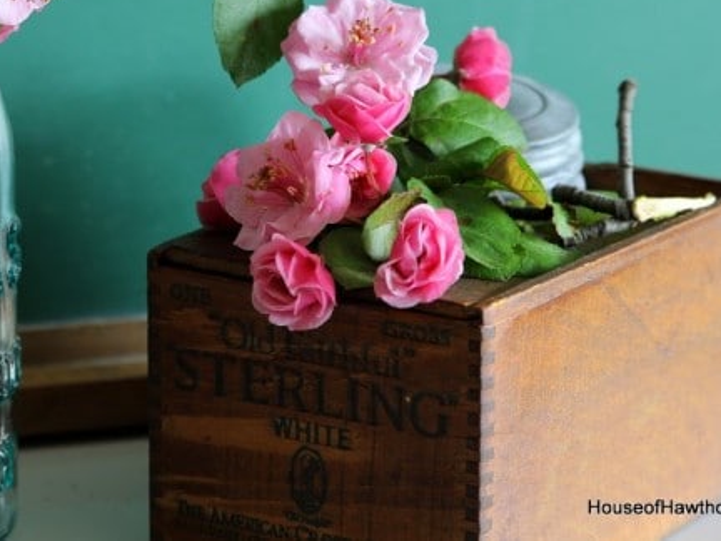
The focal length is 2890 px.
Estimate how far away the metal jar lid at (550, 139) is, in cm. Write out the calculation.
Endpoints: (531, 79), (571, 186)
Physical size ~ 3.5 cm
Size in pixels = sqrt((571 - 531)**2 + (186 - 79)**2) = 114 px
Distance = focal length * physical size / size in pixels = 2890 * 3.5 / 114 = 88.7 cm
